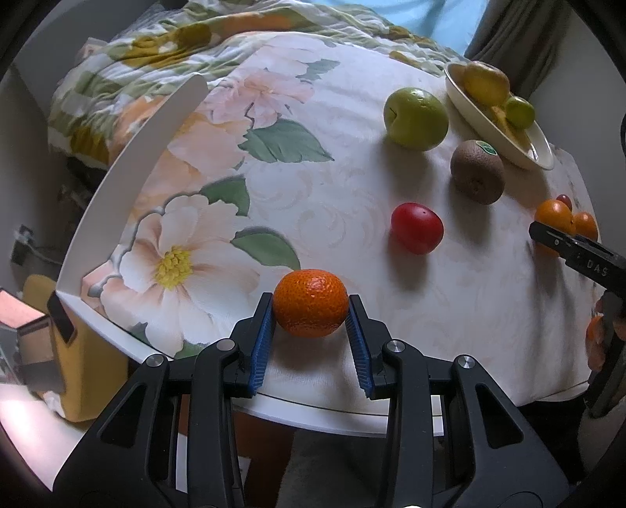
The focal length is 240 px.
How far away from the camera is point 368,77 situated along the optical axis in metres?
0.224

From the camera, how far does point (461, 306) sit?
13.6 cm

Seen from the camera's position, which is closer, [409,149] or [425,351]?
[425,351]

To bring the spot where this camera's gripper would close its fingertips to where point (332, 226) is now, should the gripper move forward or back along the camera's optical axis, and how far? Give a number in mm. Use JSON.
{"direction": "forward", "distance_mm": 18}

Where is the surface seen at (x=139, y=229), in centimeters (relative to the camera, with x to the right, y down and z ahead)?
(-11.6, -0.7, 13.3)

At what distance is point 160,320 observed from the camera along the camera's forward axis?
105 mm

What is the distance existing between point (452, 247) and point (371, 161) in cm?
8.8

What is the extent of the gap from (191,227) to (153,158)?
0.066 m

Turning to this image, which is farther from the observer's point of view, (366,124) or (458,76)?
(458,76)

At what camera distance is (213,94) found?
0.592 feet

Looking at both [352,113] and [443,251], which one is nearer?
[443,251]

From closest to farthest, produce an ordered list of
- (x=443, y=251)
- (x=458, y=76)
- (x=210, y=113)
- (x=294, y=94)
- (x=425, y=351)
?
(x=425, y=351) < (x=443, y=251) < (x=210, y=113) < (x=294, y=94) < (x=458, y=76)

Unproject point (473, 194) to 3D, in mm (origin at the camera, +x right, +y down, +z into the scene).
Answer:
(125, -35, 155)

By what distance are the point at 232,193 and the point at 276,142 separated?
54mm

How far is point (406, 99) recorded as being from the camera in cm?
14.5

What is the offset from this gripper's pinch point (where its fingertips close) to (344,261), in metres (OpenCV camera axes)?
(0.020, -0.022, 0.011)

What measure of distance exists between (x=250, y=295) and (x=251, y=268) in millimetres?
16

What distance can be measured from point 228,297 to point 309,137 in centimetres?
13.0

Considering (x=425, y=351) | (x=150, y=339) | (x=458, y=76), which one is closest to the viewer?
(x=150, y=339)

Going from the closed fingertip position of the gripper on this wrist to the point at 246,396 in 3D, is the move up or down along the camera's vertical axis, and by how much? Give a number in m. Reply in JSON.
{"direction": "down", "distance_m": 0.017}

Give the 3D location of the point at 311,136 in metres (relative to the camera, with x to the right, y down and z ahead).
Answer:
(0.000, -0.080, 0.176)

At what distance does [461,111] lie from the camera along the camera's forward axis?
0.205 m

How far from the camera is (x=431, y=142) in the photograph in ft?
0.515

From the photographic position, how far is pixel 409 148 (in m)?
0.170

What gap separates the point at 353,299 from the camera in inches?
4.30

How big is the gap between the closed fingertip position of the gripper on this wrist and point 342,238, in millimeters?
43

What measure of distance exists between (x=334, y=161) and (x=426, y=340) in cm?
13.6
